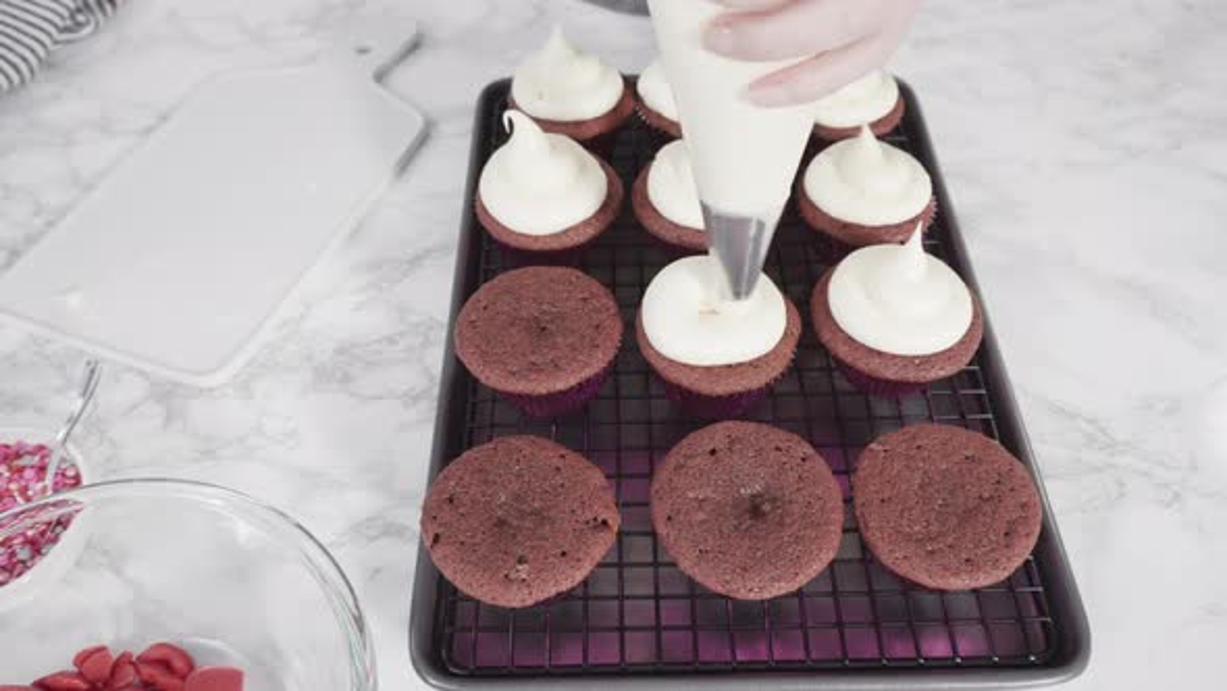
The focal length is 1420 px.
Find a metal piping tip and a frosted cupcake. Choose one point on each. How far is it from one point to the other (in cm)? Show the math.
Metal piping tip: at (737, 250), depth ≈ 49.7 cm
Frosted cupcake: at (714, 340), depth ≈ 57.6 cm
Offset in the image plane ≈ 3.1 cm
Depth offset = 57.6 - 49.7 = 7.9 cm
Total distance = √(offset in the image plane² + depth offset²) = √(3.1² + 7.9²) = 8.5 cm
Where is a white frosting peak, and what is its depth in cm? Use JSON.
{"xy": [899, 300], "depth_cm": 58.1}
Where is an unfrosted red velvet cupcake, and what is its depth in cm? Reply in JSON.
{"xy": [518, 521], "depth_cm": 53.8}
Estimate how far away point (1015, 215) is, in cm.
68.3
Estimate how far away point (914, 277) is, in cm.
57.8
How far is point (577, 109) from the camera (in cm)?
67.3
